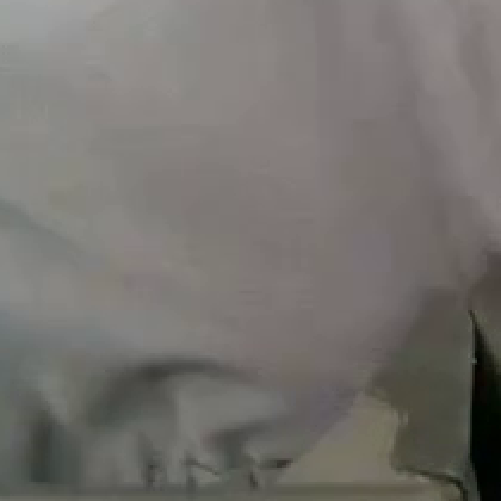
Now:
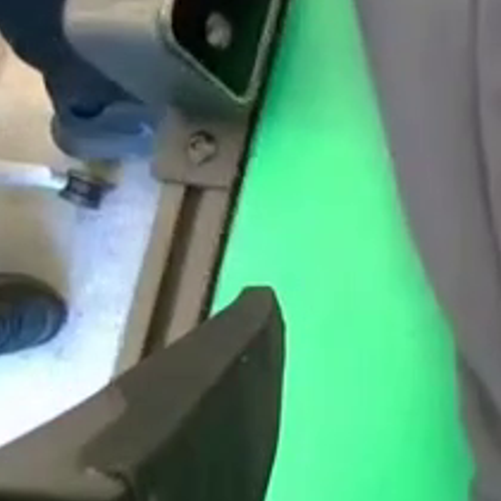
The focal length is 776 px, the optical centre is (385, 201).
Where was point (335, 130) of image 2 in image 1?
out of view
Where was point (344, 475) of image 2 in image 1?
out of view
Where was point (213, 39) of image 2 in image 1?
out of view
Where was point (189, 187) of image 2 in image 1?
out of view
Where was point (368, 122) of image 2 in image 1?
out of view
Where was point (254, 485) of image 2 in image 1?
on the gripper
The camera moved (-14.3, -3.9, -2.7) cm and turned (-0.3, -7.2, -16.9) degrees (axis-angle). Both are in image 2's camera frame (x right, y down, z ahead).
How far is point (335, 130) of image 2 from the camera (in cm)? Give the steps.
Same point in image 1: out of view, so can't triangulate
Depth ≈ 20.7 cm
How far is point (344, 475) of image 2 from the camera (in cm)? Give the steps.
Same point in image 1: out of view, so can't triangulate
Depth ≈ 18.4 cm
